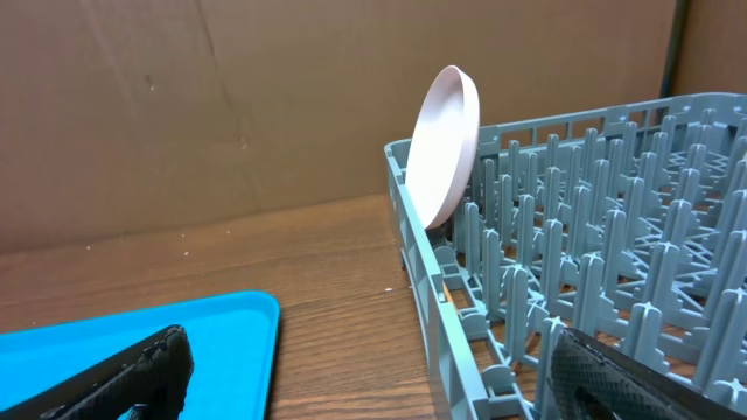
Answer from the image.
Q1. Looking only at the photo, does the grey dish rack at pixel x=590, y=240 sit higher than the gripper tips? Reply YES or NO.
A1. YES.

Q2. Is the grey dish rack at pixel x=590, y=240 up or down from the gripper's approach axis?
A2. In the gripper's frame, the vertical direction toward the grey dish rack at pixel x=590, y=240 is down.

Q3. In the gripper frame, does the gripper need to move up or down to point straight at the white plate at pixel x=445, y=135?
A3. To aim directly at the white plate at pixel x=445, y=135, the end effector must shift, in its own frame, down.

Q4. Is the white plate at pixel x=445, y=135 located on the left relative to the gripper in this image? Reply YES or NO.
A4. NO

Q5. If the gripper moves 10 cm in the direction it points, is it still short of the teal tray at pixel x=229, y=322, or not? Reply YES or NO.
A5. YES

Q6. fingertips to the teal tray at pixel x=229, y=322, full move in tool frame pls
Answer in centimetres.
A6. In the end effector's frame, the offset from the fingertips to the teal tray at pixel x=229, y=322 is 14.8 cm to the left, 20.1 cm down and 23.6 cm forward.

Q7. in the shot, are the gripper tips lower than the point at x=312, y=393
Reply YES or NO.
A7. NO.

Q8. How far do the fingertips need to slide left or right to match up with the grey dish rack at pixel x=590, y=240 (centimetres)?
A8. For the fingers to line up with the grey dish rack at pixel x=590, y=240, the hand should shift 22.9 cm to the right.

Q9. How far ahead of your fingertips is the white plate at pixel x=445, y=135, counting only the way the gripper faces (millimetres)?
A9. Counting only the direction the gripper points, the white plate at pixel x=445, y=135 is ahead of the jaw tips by 381 mm.

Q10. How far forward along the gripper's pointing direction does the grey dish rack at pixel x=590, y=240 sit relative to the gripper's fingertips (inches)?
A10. Measured along the approach axis, the fingertips are short of the grey dish rack at pixel x=590, y=240 by 10.9 in.

